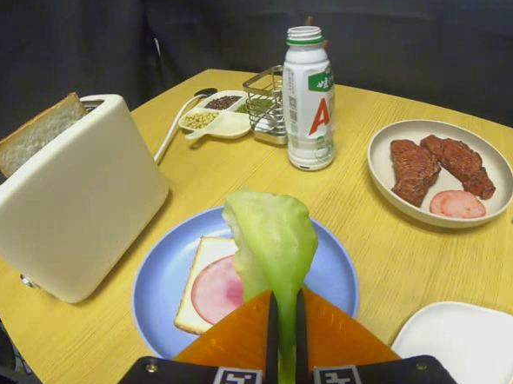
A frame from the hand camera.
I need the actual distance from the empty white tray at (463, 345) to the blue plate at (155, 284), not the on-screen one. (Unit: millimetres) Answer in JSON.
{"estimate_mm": 292}
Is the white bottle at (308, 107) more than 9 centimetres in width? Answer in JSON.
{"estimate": false}
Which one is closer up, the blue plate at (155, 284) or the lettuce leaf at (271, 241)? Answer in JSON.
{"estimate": "lettuce leaf"}
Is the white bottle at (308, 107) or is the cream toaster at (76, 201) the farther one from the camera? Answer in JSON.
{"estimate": "white bottle"}
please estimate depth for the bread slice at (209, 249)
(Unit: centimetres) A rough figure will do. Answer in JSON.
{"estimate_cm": 22}
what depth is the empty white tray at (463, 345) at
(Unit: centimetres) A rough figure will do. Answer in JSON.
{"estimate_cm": 15}
